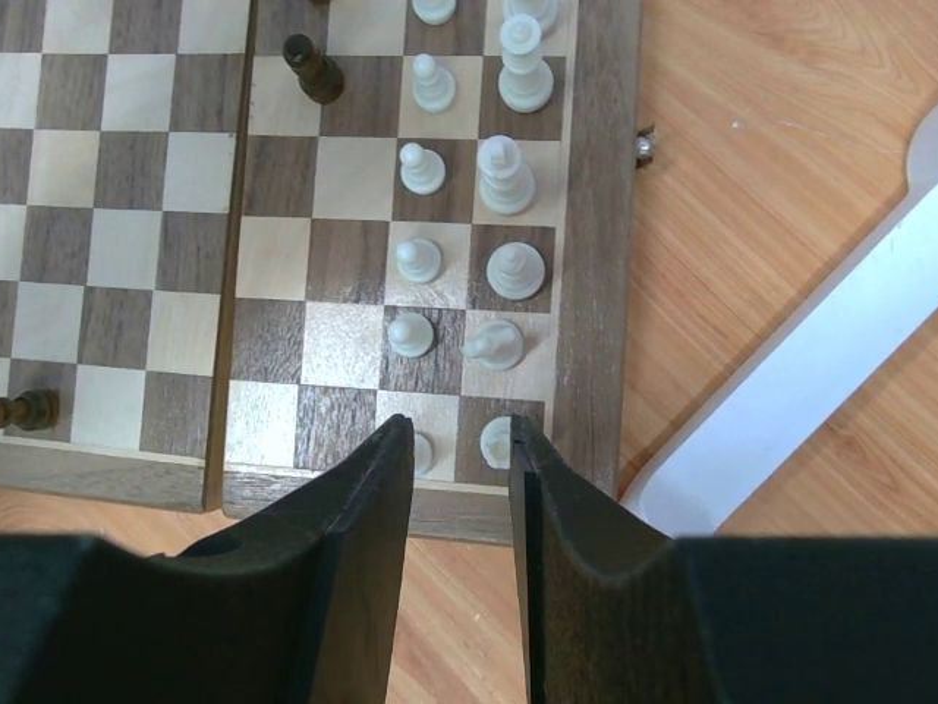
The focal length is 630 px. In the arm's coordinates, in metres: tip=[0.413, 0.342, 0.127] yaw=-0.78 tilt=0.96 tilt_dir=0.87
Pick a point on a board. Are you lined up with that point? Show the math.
Board: at (151, 248)
Where the gripper would land if lowered straight down: (491, 423)
Gap right in the picture ≈ -0.132 m
Gap up in the picture ≈ 0.065 m
Picture right, in the arm's axes = (cos(yaw), sin(yaw)) = (cos(-0.78), sin(-0.78)) = (0.711, -0.703)
Picture up, in the arm's axes = (-sin(yaw), cos(yaw)) = (0.703, 0.711)
Move = gap right × picture right + gap up × picture up = -0.132 × (0.711, -0.703) + 0.065 × (0.703, 0.711) = (-0.048, 0.139) m
New position = tip + move = (0.413, 0.342) + (-0.048, 0.139) = (0.365, 0.481) m
Length of the move = √((-0.048)² + 0.139²) = 0.147 m
Lined up (within 0.02 m)? 0.147 ≥ 0.02, so no
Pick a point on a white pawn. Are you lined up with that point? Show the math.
White pawn: at (433, 77)
Where the gripper would land if lowered straight down: (491, 423)
Gap right in the picture ≈ -0.018 m
Gap up in the picture ≈ 0.115 m
Picture right, in the arm's axes = (cos(yaw), sin(yaw)) = (cos(-0.78), sin(-0.78)) = (0.711, -0.703)
Picture up, in the arm's axes = (-sin(yaw), cos(yaw)) = (0.703, 0.711)
Move = gap right × picture right + gap up × picture up = -0.018 × (0.711, -0.703) + 0.115 × (0.703, 0.711) = (0.068, 0.094) m
New position = tip + move = (0.413, 0.342) + (0.068, 0.094) = (0.481, 0.436) m
Length of the move = √(0.068² + 0.094²) = 0.116 m
Lined up (within 0.02 m)? 0.116 ≥ 0.02, so no
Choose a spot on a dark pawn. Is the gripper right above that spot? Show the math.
Dark pawn: at (320, 77)
Where the gripper would land if lowered straight down: (491, 423)
Gap right in the picture ≈ -0.060 m
Gap up in the picture ≈ 0.121 m
Picture right, in the arm's axes = (cos(yaw), sin(yaw)) = (cos(-0.78), sin(-0.78)) = (0.711, -0.703)
Picture up, in the arm's axes = (-sin(yaw), cos(yaw)) = (0.703, 0.711)
Move = gap right × picture right + gap up × picture up = -0.060 × (0.711, -0.703) + 0.121 × (0.703, 0.711) = (0.042, 0.128) m
New position = tip + move = (0.413, 0.342) + (0.042, 0.128) = (0.455, 0.470) m
Length of the move = √(0.042² + 0.128²) = 0.135 m
Lined up (within 0.02 m)? 0.135 ≥ 0.02, so no
